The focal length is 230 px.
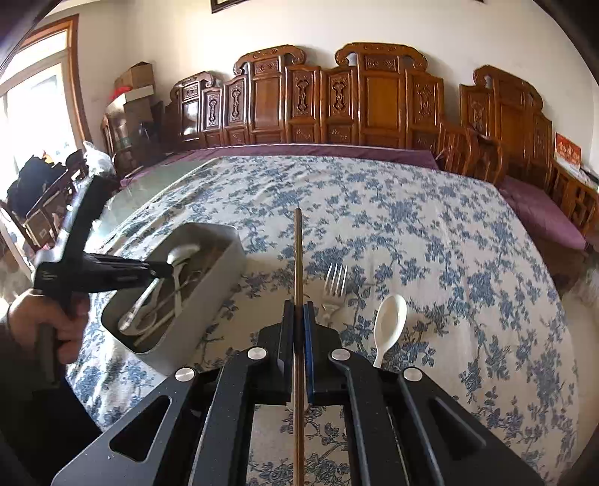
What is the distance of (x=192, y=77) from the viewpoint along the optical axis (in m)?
1.278

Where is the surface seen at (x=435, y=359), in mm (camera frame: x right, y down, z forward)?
(142, 110, 189)

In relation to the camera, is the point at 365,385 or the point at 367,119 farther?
the point at 367,119

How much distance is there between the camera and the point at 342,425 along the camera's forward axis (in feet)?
0.514

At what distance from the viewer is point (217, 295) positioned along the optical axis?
262 millimetres

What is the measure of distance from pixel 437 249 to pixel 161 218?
559 mm

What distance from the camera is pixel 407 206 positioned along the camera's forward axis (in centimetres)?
41.3

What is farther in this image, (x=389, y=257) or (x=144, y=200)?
(x=144, y=200)

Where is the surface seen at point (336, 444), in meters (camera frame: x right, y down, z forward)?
(0.033, 0.163, 0.143)

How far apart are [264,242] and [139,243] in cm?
28.4

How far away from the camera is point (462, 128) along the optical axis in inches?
22.56

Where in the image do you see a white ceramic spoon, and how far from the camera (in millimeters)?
[389, 318], 224 millimeters

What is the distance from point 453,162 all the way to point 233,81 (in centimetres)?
143.6

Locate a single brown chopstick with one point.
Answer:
(297, 247)

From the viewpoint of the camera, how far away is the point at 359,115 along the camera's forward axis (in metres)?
1.082

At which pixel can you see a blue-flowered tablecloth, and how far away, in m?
(431, 231), 0.347 m

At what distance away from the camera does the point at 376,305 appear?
0.831 feet

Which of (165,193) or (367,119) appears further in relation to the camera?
(367,119)

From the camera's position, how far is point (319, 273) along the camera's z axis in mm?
302

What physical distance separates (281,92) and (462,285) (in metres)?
1.414

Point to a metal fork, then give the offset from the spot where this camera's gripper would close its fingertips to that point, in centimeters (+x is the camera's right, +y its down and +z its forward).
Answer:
(334, 283), offset (4.4, 0.3, 15.6)
